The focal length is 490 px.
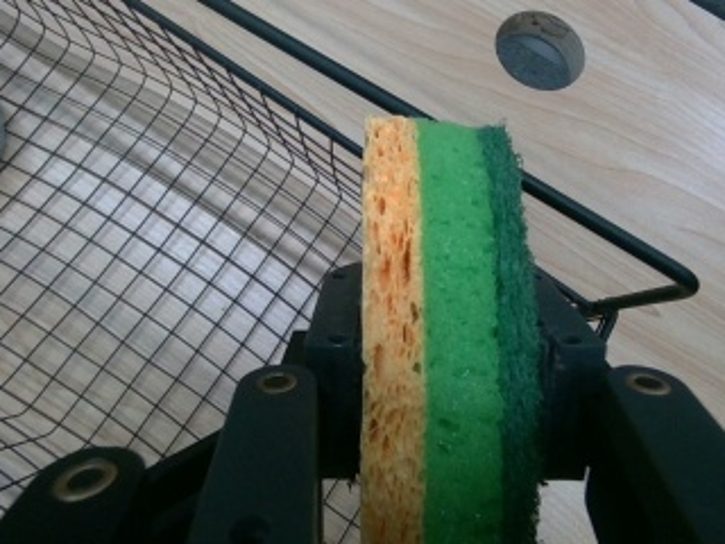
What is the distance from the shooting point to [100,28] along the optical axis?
0.780 ft

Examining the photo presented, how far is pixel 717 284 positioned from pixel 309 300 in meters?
0.195

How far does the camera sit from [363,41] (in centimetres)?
24.7

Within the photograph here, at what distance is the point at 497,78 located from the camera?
0.813 ft

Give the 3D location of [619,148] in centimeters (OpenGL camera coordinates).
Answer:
(13.1, 6.3, -24.3)

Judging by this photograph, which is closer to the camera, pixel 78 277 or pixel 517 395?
pixel 517 395

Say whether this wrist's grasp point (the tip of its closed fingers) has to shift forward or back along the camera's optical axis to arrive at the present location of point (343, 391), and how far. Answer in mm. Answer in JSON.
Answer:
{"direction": "back", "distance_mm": 33}

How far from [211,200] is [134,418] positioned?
0.095 m

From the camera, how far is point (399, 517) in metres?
0.069

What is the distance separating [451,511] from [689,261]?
222 mm

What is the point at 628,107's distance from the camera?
24.9 cm

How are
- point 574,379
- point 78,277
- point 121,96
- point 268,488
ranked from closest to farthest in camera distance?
1. point 268,488
2. point 574,379
3. point 78,277
4. point 121,96

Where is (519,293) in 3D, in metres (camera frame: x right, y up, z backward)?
(0.024, -0.003, -0.074)

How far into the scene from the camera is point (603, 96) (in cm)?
25.0

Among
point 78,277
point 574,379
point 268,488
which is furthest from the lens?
point 78,277

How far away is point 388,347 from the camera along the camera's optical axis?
0.241ft

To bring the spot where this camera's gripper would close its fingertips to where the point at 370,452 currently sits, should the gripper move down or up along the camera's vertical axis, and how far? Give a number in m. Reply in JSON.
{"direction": "down", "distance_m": 0.018}

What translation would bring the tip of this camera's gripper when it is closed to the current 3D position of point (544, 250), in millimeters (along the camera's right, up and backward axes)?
(71, 19, -116)

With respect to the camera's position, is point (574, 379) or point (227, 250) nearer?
point (574, 379)

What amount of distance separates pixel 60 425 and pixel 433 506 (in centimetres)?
18.0

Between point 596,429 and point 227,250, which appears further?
point 227,250

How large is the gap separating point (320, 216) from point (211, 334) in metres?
0.069

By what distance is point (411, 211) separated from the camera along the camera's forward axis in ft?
0.259

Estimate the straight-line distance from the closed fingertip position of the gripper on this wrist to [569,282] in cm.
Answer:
14.0

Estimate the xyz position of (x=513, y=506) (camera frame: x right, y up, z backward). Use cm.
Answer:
(2.1, -3.3, -6.8)

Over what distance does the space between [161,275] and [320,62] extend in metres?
0.139

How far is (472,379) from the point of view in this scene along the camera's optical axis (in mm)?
71
